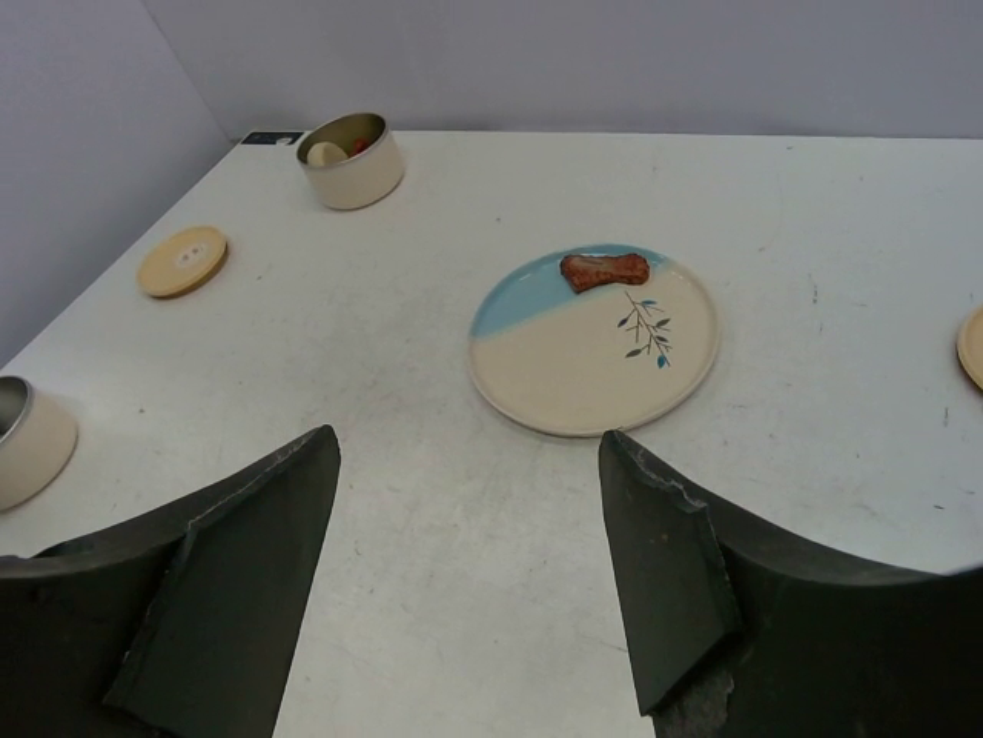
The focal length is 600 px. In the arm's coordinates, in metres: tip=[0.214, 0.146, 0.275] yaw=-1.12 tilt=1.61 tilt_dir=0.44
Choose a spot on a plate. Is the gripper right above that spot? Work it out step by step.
Plate: pixel (592, 362)
Going straight down, the gripper lands at: (593, 703)
Offset right in the image ≈ 0.025 m
Offset up in the image ≈ 0.246 m
Image right, in the arm's axes = (cos(yaw), sin(yaw)) = (cos(-1.12), sin(-1.12)) = (0.436, -0.900)
Image up, in the arm's axes = (-sin(yaw), cos(yaw)) = (0.900, 0.436)
Move = offset right · image right + offset up · image up = 0.025 · (0.436, -0.900) + 0.246 · (0.900, 0.436) = (0.232, 0.085) m
New position = tip + move = (0.214, 0.146) + (0.232, 0.085) = (0.446, 0.231) m
Distance to move = √(0.232² + 0.085²) = 0.247 m
Lined up (within 0.02 m)? 0.247 ≥ 0.02, so no
